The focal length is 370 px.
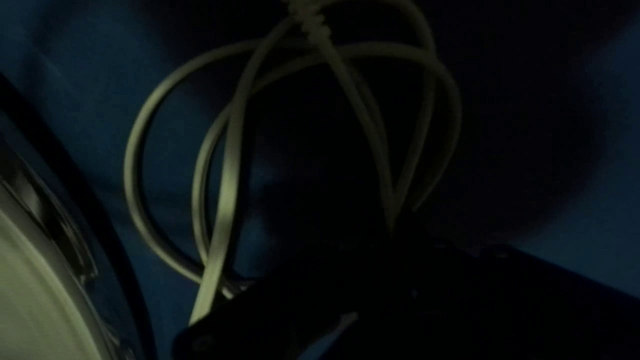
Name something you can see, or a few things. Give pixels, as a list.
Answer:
- pale power cord (231, 174)

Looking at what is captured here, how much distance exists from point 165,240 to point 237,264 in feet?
0.118

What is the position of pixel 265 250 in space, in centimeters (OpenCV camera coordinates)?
(-2.8, 3.3, 17.7)

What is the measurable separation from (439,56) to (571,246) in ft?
0.421

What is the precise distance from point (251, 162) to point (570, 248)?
169 millimetres

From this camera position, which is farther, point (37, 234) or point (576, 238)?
point (576, 238)

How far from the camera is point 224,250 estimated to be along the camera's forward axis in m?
0.155

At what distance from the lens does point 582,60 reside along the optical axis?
14.4cm

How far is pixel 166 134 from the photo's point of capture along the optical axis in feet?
0.493

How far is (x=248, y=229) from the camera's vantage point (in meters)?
0.171

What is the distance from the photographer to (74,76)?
13.7 cm

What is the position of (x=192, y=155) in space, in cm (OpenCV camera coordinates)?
(-5.5, -1.2, 15.5)

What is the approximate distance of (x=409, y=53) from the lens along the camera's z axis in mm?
132

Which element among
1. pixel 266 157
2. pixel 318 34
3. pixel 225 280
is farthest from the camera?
pixel 225 280

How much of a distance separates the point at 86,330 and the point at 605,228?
25.0cm

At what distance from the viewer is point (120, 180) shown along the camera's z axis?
0.523 ft

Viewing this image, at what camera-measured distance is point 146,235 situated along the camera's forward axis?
169 millimetres

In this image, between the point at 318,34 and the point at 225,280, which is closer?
the point at 318,34
